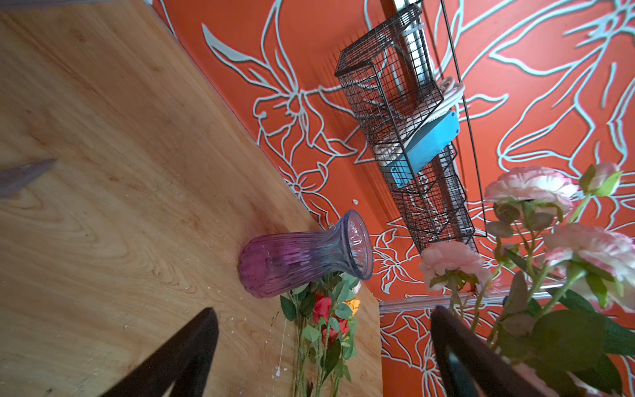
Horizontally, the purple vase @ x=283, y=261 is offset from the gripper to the left.
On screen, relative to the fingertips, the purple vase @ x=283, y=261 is higher.
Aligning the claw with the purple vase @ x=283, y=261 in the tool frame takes 6.0cm to the left and 16.8cm down.
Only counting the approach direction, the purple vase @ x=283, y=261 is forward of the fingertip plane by 21.4cm.
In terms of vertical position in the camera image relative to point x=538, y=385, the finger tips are further up.
